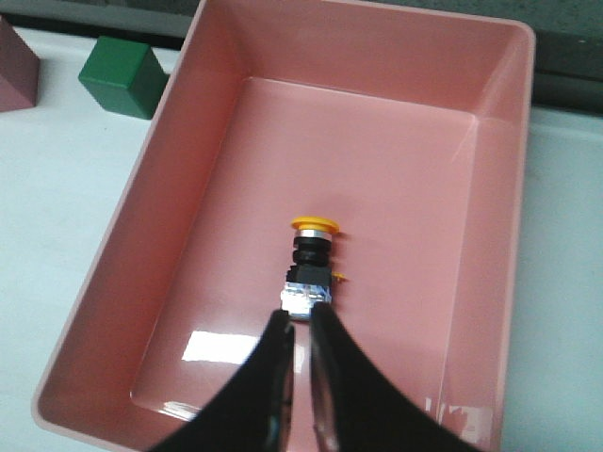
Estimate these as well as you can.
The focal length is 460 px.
Would a 100 millimeters advance of the TCP along its approach vector fall short of the green cube? (Y/N)
Answer:
Y.
how far sideways is the green cube from the tool tip
Answer:
Left: 146 millimeters.
For alignment with the pink bin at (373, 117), would you move the gripper left or right?
Answer:
Right.
After going 600 millimeters forward, am I still short of the pink bin? (Y/N)
Answer:
N.
